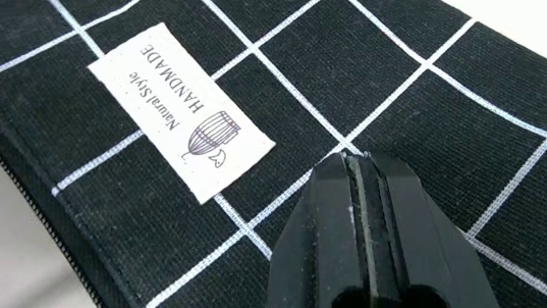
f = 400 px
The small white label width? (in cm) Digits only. 2
